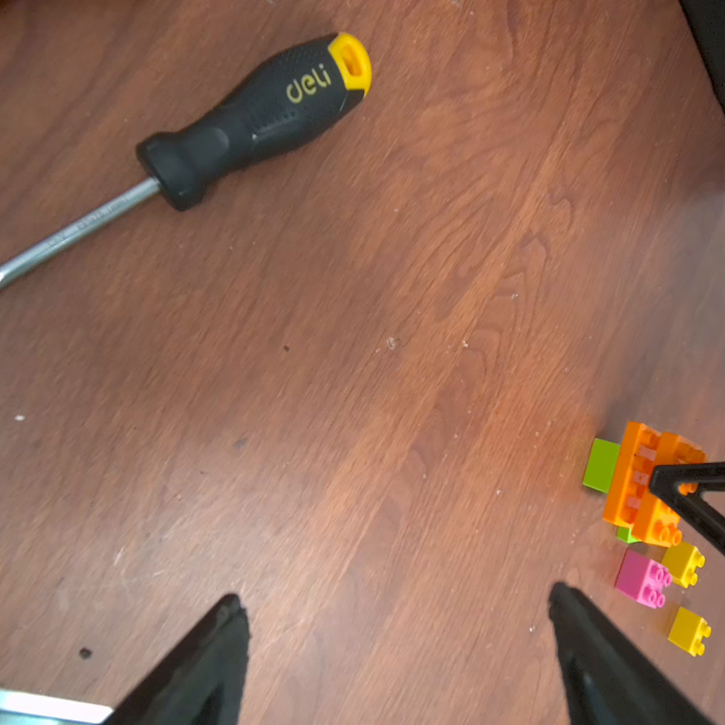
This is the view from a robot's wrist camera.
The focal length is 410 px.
I can touch the screwdriver with my fingertips by moving 3.5 centimeters to the left, 10.7 centimeters up and 10.6 centimeters forward.
